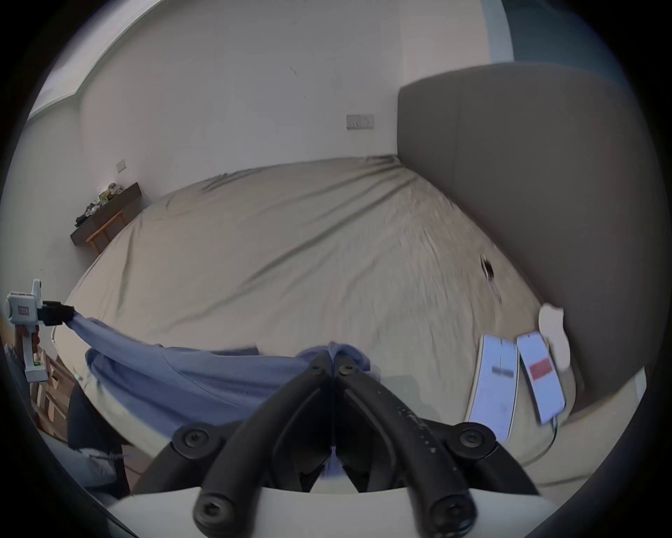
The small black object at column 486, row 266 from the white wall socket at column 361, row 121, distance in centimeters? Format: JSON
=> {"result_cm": 118.2}
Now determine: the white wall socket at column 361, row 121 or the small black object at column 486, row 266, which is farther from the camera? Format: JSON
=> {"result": "white wall socket"}
